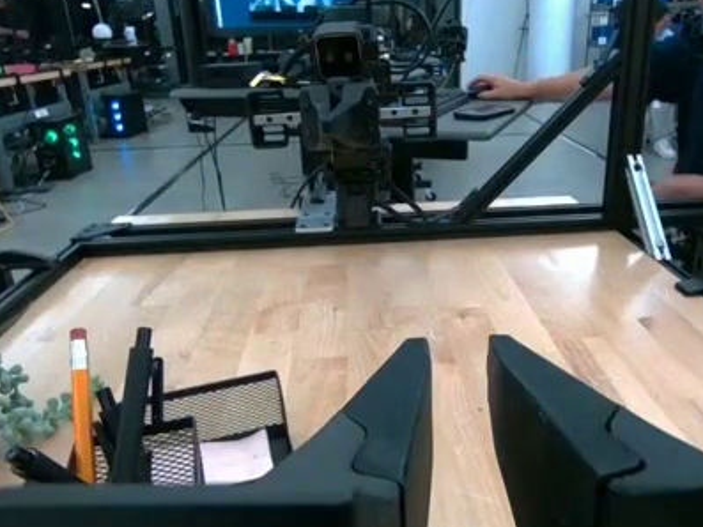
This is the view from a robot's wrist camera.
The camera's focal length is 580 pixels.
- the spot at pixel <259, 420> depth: 42.3 cm
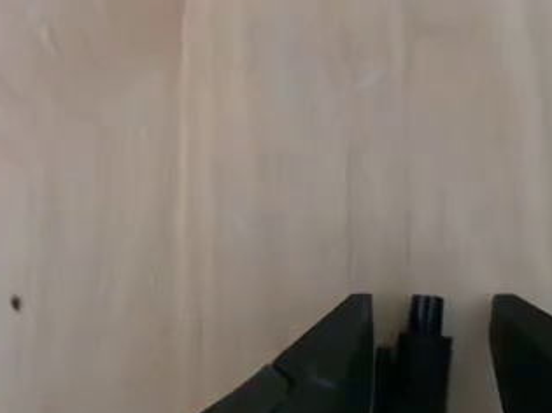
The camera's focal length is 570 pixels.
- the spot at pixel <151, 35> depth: 11.8 cm
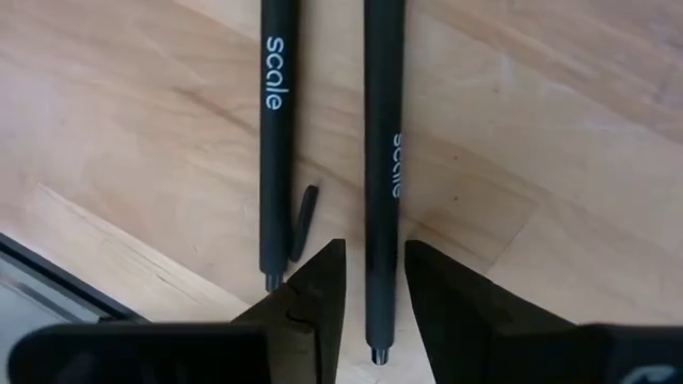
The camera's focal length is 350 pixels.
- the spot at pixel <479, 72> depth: 7.5 cm
